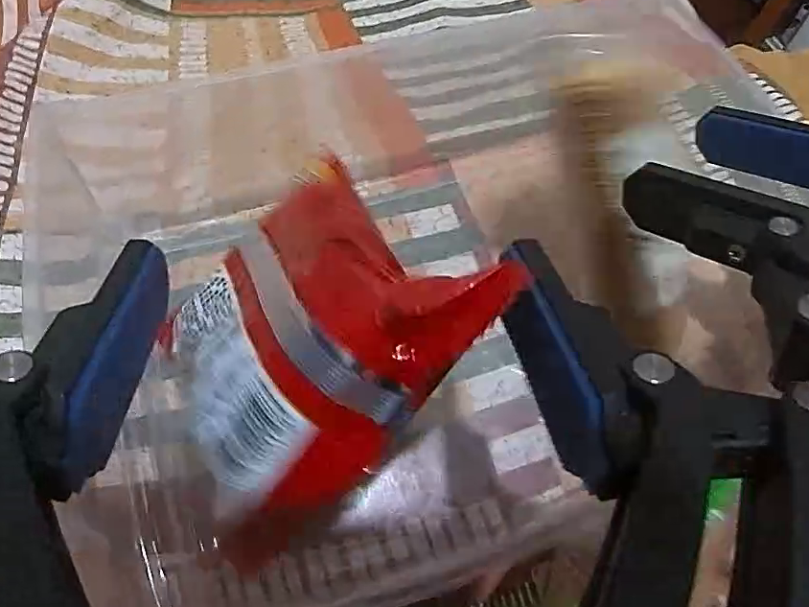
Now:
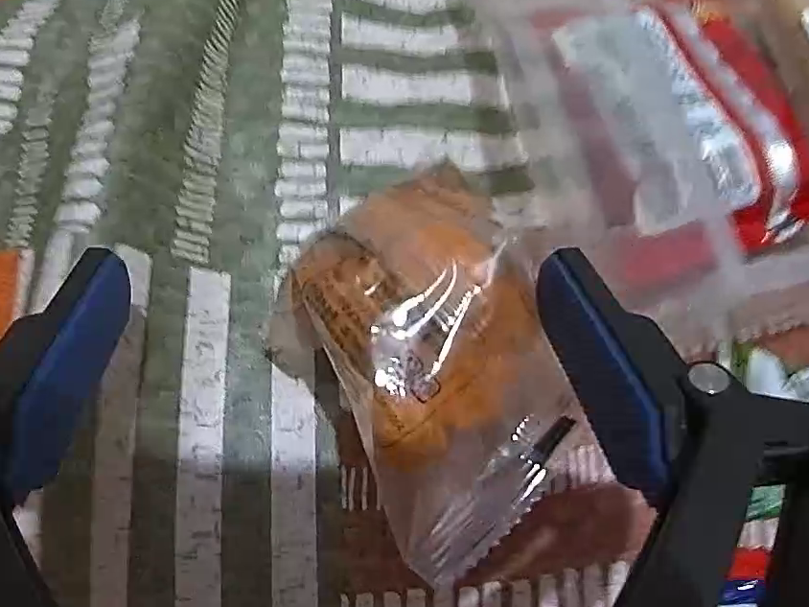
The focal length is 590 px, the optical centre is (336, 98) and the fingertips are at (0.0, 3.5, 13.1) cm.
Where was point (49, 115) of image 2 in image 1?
out of view
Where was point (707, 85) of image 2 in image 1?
[260, 349]
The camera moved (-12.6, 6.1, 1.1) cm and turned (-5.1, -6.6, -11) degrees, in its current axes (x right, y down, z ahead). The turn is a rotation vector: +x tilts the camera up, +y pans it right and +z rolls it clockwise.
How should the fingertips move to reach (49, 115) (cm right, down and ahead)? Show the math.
In image 1: out of view, so can't triangulate
Depth ≈ 16.9 cm
Right of the camera ≈ -9.0 cm
Down from the camera ≈ 0.5 cm
Offset = (right, down, depth) − fingertips = (-9.0, 0.5, 16.9) − (0.0, 3.5, 13.1) = (-9.0, -3.0, 3.8) cm
Between the fingers? no
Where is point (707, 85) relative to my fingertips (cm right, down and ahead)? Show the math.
In image 1: (260, 349)
Lens distortion: too large to triangulate
Depth ≈ 15.8 cm
Right of the camera ≈ 11.6 cm
Down from the camera ≈ -0.4 cm
Offset = (right, down, depth) − fingertips = (11.6, -0.4, 15.8) − (0.0, 3.5, 13.1) = (11.6, -3.9, 2.7) cm
Between the fingers? no
